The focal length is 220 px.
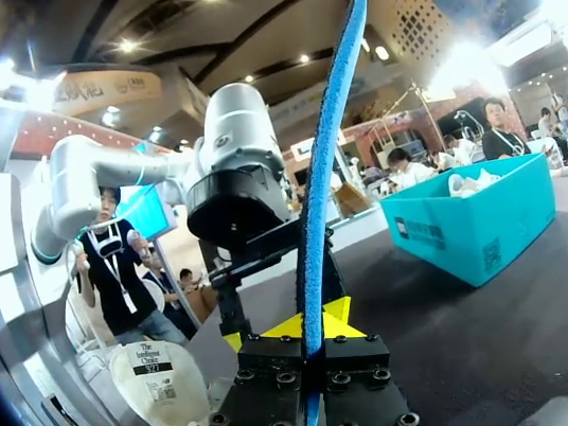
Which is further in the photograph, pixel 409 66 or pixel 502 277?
pixel 409 66

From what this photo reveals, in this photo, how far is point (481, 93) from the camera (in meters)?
3.33

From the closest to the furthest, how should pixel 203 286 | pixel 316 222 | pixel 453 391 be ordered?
1. pixel 316 222
2. pixel 453 391
3. pixel 203 286

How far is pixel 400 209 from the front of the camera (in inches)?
17.64

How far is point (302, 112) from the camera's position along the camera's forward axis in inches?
254.72

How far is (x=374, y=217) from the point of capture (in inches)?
49.45

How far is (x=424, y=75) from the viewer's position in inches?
167.85

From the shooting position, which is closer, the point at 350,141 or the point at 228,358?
the point at 228,358

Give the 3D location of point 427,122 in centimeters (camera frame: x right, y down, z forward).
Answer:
(384.8, -264.1, 488.9)

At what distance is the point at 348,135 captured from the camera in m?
6.50

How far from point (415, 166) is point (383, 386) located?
7.577ft

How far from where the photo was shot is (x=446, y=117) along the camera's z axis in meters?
4.45

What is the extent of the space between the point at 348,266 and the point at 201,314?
5.481 feet

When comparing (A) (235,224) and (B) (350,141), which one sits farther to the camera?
(B) (350,141)

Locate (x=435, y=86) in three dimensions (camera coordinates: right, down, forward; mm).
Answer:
(3776, -3498, 4180)

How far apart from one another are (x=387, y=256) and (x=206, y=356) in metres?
0.51

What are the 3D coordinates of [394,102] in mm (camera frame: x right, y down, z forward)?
(3067, -3318, 5336)

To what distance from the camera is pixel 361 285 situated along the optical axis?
44.5 centimetres

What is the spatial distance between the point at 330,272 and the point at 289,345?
0.338 ft

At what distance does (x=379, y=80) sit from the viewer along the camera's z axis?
5.32m

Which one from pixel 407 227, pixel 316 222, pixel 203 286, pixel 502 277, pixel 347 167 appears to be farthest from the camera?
pixel 347 167

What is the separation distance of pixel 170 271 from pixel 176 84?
5.01 metres

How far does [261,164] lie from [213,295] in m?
1.80
